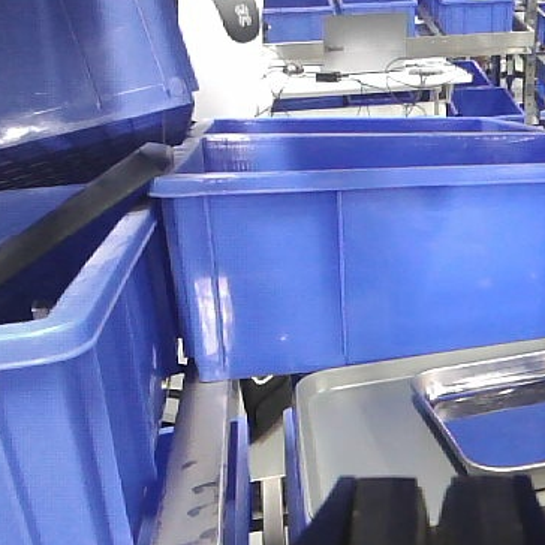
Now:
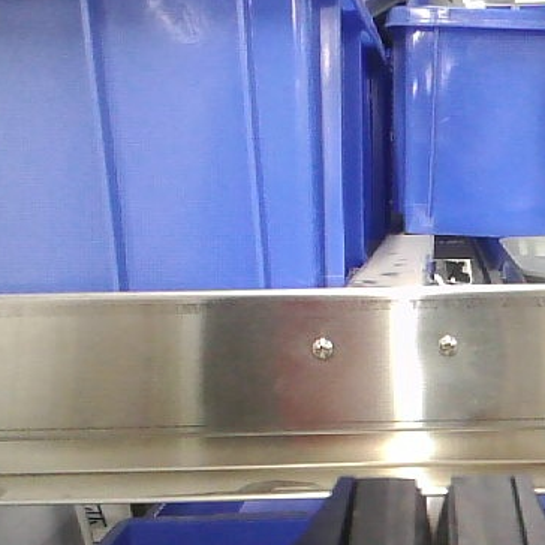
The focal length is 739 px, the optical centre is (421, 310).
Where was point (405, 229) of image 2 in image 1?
[199, 377]
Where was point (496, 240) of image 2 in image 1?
[295, 378]
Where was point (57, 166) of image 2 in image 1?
out of view
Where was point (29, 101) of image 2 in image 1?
out of view
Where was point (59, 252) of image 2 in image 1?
out of view
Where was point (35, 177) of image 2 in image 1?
out of view
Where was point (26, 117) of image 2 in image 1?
out of view
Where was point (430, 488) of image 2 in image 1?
out of view
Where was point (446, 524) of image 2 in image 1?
on the gripper
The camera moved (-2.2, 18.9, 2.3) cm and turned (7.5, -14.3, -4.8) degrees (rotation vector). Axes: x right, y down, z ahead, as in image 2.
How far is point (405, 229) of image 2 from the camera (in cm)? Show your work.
Match in image 1: (199, 377)
Lens distortion: small
Corrected for the turn = (199, 377) rotated by (-7.5, 14.3, 4.8) degrees = (379, 461)
Parallax in y = 461 - 229 = 232 px
Pixels from centre = 461 - 310 = 151 px
Depth = (focal length * move down - pixels from centre * move ahead) / parallax = (739 * 18.9 - 151 * 2.3) / 232 = (13967.1 - 347.3) / 232 = 13619.8 / 232 = 58.7 cm
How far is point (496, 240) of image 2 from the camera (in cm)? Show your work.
Match in image 1: (295, 378)
Lens distortion: small
Corrected for the turn = (295, 378) rotated by (-7.5, 14.3, 4.8) degrees = (471, 473)
Parallax in y = 473 - 240 = 233 px
Pixels from centre = 473 - 310 = 163 px
Depth = (focal length * move down - pixels from centre * move ahead) / parallax = (739 * 18.9 - 163 * 2.3) / 233 = (13967.1 - 374.9) / 233 = 13592.2 / 233 = 58.3 cm
